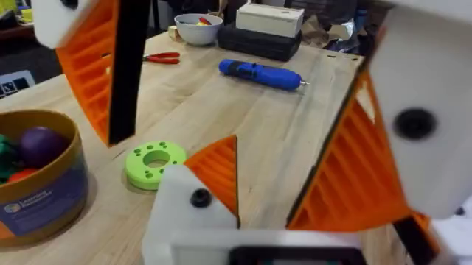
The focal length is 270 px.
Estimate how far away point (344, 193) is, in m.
0.13
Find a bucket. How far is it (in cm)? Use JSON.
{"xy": [37, 185], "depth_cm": 25.2}
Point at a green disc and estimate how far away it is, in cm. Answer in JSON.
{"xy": [155, 163], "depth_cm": 40.4}
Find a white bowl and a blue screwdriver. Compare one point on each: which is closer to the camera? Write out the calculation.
White bowl: at (198, 29), depth ≈ 80.1 cm
Blue screwdriver: at (258, 73), depth ≈ 63.4 cm
Comparison: 63.4 < 80.1
Closer: blue screwdriver
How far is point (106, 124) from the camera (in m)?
0.17
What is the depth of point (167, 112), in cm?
52.6
